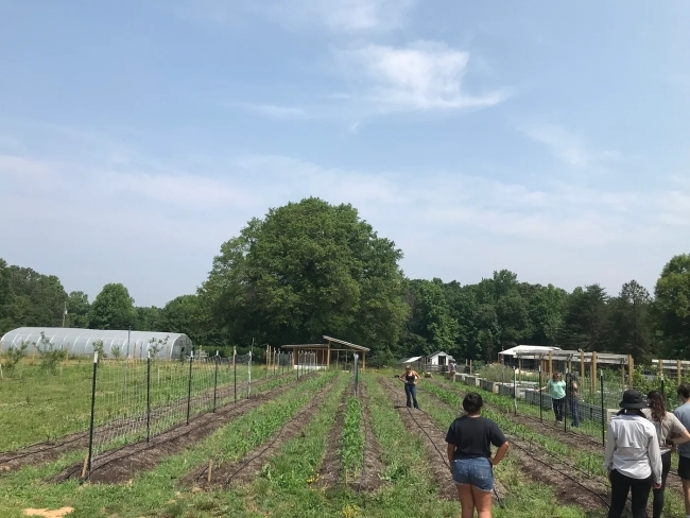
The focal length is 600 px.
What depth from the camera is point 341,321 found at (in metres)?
53.4

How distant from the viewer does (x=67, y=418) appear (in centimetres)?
1535

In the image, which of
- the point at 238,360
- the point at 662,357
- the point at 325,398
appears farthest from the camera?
the point at 662,357

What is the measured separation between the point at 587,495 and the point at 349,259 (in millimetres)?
47389

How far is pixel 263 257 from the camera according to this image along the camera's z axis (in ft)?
173

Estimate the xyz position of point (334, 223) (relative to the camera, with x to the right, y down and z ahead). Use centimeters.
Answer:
(-94, -333, 5641)

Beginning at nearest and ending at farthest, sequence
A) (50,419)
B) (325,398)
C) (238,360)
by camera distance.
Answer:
(50,419) → (325,398) → (238,360)

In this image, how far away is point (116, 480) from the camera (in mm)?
9023

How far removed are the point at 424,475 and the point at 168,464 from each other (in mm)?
4306

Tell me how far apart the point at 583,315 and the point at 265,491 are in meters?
68.4

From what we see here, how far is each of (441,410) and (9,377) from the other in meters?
19.8

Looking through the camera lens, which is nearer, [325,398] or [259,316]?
[325,398]

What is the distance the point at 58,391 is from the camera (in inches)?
862

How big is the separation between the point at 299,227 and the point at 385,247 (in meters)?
10.8

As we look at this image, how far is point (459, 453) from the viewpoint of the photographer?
18.6 feet

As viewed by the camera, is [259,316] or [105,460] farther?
[259,316]

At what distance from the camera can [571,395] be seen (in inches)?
686

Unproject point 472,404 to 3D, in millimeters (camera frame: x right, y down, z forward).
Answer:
(1215, 1386, 5727)

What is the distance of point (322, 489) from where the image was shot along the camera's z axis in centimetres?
859

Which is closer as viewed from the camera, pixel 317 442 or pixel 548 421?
pixel 317 442

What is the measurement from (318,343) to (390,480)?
45407 millimetres

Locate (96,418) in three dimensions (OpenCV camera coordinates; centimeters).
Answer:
(-622, 399, 1507)

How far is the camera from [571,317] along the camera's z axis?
7219cm
